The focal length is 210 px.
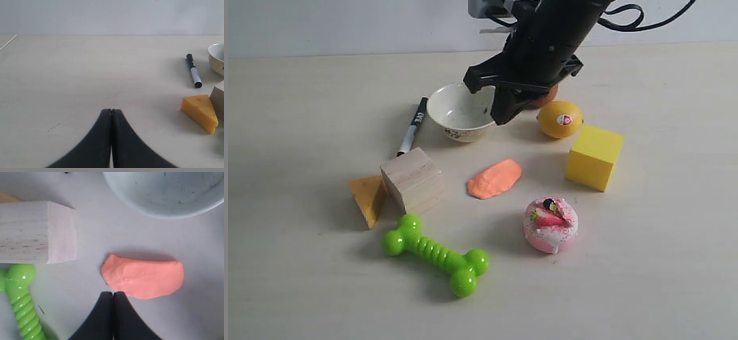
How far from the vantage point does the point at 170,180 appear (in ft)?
0.733

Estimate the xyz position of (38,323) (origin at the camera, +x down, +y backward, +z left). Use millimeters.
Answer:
(84, -270, 91)

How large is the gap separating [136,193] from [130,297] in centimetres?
11.7

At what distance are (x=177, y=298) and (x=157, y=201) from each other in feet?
0.347

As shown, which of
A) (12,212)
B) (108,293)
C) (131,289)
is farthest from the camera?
(131,289)

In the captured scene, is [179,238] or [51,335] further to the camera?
[51,335]

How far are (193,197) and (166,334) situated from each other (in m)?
0.148

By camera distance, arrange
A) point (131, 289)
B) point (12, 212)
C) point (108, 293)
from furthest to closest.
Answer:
point (131, 289)
point (12, 212)
point (108, 293)

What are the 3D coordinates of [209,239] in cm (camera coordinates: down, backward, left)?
(-1.7, -21.9, -10.0)

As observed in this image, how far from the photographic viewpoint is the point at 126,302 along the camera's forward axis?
0.335 feet

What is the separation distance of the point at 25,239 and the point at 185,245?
16.4cm

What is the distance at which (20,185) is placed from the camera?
0.279m

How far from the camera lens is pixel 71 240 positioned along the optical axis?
0.808 feet

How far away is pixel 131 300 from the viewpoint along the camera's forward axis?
0.810 ft

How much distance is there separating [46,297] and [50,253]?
9.4 cm

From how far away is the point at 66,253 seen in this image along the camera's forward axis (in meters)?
0.238

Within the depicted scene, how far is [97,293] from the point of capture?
0.258m

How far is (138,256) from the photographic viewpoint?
0.240 m

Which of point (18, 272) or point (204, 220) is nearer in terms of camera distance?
point (204, 220)

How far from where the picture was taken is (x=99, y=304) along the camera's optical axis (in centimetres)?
10.0

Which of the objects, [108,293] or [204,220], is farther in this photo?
[204,220]

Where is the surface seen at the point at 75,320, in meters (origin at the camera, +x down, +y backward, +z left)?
(0.080, -0.269, 0.045)
